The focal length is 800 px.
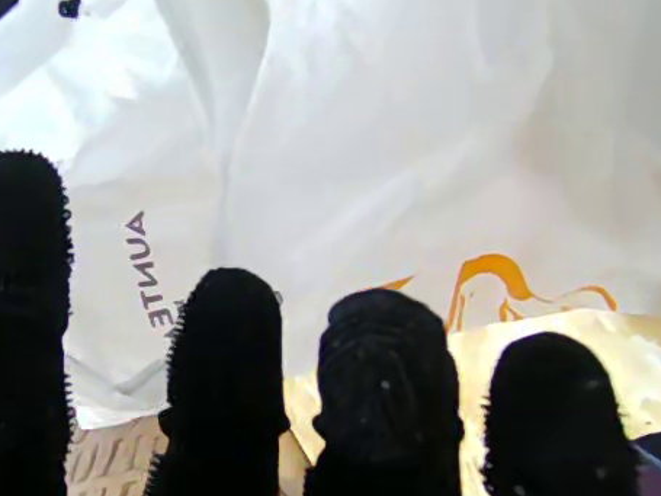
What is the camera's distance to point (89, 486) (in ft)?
1.798

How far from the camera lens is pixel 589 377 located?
128 millimetres

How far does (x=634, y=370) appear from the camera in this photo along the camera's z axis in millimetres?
312

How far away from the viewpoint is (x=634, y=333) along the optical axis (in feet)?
1.009

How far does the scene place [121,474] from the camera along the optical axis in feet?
1.848
